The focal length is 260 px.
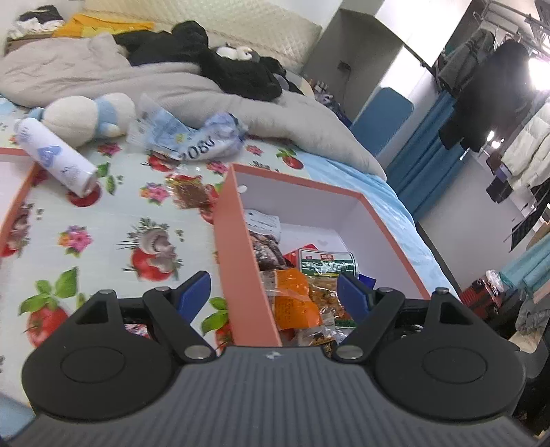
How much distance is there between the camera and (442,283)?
2.193 feet

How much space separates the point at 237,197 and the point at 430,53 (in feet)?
7.012

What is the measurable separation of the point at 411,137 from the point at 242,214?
2.416m

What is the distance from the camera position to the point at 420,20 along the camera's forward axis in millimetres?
1241

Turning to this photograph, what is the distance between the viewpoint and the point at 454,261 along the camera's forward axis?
1858 mm

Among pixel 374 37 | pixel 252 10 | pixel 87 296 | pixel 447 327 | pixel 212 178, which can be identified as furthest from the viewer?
pixel 374 37

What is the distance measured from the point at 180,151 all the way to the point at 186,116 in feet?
0.470

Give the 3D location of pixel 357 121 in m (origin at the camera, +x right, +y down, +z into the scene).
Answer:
(0.654, -0.744, 1.855)

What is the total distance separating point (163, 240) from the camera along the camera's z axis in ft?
1.254

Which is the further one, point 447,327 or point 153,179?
point 153,179

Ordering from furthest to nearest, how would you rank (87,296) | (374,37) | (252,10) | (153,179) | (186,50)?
(374,37), (252,10), (186,50), (153,179), (87,296)

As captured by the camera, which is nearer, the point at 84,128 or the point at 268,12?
the point at 84,128

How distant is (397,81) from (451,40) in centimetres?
73.4

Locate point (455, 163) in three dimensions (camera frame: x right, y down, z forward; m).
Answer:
(1.570, -0.453, 1.790)

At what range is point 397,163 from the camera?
7.595ft

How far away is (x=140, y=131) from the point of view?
492 millimetres

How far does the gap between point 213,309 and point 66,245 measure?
24.3cm

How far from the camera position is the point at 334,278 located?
15.95 inches

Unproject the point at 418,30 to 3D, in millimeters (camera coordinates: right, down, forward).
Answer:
(1071, -1379, 1310)

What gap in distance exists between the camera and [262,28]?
5.006 ft

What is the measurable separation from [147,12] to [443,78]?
1942 mm

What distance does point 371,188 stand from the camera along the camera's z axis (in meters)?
0.886

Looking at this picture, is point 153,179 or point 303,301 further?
point 153,179
